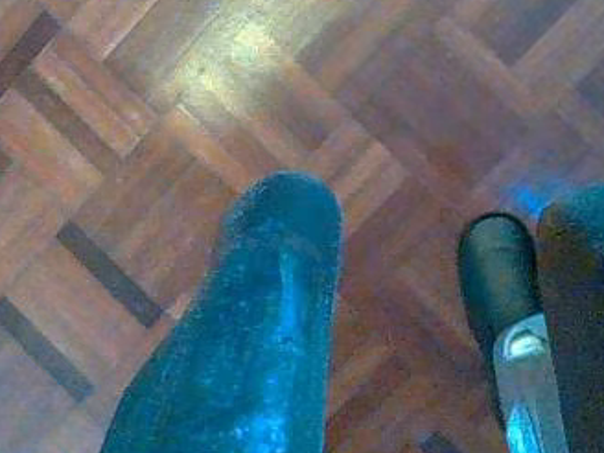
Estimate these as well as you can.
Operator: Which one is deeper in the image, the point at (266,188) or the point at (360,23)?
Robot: It would be the point at (360,23).
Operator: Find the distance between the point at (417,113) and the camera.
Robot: 25.5 in or so.
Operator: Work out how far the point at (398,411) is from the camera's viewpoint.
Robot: Looks like 27.0 in.
